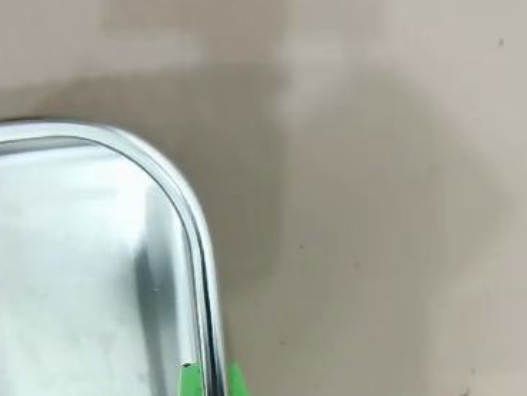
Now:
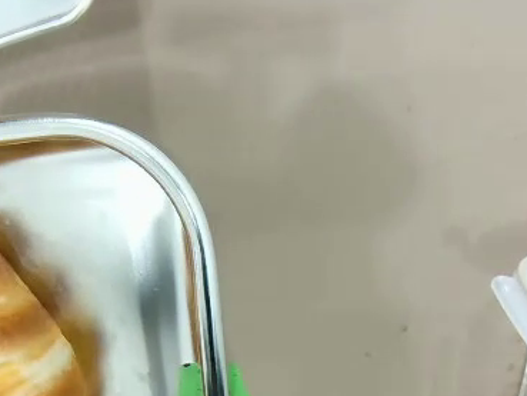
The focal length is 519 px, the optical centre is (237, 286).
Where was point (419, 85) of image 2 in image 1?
[509, 2]
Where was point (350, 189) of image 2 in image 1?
[393, 174]
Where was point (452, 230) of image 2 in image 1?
out of view
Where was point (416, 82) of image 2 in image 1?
out of view
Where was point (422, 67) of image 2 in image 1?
out of view
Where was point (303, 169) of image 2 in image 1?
[311, 137]
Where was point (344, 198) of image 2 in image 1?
[383, 189]
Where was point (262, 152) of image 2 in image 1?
[236, 105]
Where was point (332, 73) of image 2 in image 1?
out of view
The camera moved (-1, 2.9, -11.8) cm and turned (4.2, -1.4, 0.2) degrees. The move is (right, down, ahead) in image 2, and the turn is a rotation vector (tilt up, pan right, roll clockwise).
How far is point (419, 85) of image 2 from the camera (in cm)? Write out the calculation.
Same point in image 1: (509, 2)
Lens distortion: too large to triangulate
Depth ≈ 25.0 cm
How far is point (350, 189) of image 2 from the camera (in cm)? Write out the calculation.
Same point in image 1: (393, 174)
Lens distortion: too large to triangulate
Depth ≈ 26.8 cm
